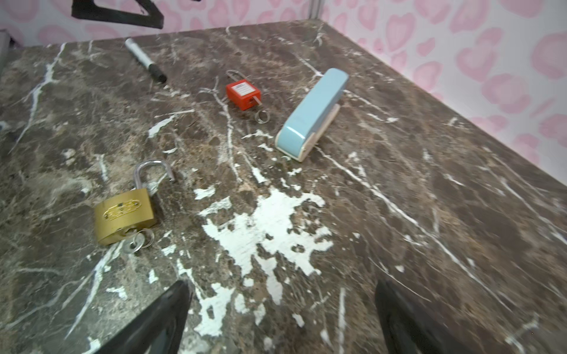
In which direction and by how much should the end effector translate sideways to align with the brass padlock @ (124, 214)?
Left by 15.2 cm

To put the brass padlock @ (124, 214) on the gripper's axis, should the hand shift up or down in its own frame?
Down

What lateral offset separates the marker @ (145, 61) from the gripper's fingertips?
Left by 23.7 cm

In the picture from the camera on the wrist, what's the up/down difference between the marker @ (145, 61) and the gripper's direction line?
Up by 10.2 cm

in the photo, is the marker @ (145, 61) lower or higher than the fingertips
Higher

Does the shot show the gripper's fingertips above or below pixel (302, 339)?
Above

